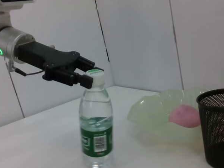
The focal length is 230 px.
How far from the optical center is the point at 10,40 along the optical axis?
0.39 m

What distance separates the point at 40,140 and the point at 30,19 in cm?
45.0

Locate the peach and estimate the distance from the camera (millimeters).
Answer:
(185, 116), 458 millimeters

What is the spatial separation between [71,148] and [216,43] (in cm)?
42.8

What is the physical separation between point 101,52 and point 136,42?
0.719 feet

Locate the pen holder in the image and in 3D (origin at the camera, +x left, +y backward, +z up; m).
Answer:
(217, 131), at (-0.149, -0.326, -0.068)

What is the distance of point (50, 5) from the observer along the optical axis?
0.85m

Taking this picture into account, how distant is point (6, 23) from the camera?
40.7 centimetres

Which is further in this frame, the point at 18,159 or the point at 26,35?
the point at 18,159

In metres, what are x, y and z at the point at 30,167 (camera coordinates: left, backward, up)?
(0.169, -0.474, -0.171)

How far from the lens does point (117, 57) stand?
3.071 feet

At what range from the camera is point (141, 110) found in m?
0.54

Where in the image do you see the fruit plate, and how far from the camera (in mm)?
(151, 109), 554 mm

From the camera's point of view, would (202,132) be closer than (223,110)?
No

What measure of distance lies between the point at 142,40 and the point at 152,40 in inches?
1.84

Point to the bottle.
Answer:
(97, 135)

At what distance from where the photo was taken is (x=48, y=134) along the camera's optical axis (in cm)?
62.9

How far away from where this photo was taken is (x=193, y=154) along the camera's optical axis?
1.298 feet

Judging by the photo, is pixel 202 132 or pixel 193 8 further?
pixel 193 8

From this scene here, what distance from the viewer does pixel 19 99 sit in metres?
0.84

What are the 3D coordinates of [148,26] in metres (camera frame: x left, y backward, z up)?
(-0.119, -0.735, 0.185)
